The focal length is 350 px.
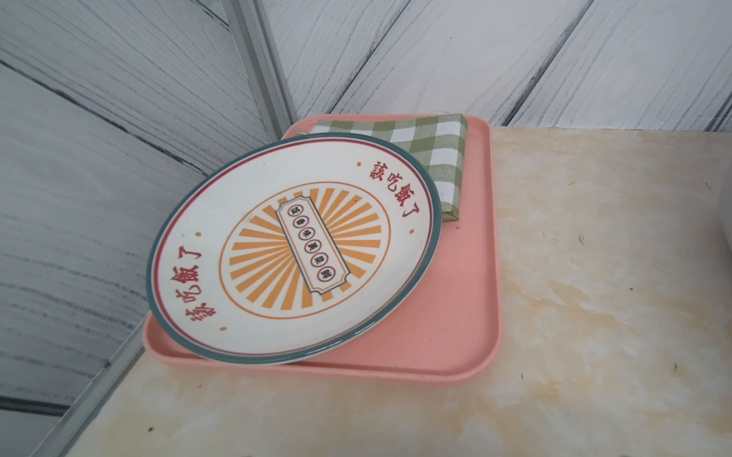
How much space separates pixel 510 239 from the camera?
258 mm

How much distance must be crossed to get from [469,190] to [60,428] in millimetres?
336

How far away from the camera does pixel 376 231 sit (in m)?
0.261

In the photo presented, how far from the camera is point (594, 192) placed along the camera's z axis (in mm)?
284

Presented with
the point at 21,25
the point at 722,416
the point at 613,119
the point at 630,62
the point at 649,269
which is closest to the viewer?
the point at 722,416

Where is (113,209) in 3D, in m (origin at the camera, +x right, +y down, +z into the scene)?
(-0.191, -0.011, 0.311)

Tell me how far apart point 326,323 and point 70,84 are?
0.242 meters

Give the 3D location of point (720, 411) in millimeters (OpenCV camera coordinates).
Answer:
(181, 87, 147)

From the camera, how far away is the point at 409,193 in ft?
0.879

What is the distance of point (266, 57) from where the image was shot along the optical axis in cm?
43.5

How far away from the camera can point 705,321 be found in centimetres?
18.3

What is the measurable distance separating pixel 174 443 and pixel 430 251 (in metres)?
0.168

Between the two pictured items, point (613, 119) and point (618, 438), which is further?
point (613, 119)

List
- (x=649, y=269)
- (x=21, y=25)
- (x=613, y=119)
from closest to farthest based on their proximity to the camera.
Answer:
1. (x=649, y=269)
2. (x=21, y=25)
3. (x=613, y=119)

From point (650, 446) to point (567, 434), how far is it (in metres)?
0.039

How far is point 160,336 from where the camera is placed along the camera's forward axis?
23.5cm

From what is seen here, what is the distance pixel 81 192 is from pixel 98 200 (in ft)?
0.039

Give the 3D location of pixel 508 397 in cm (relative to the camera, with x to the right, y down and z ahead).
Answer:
(7.6, 8.5, 17.3)

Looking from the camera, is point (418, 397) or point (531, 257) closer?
point (418, 397)

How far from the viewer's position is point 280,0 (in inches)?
16.48

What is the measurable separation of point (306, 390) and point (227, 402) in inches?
1.71

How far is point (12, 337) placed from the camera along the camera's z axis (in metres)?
0.252

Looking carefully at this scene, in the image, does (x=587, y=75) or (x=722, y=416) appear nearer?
(x=722, y=416)
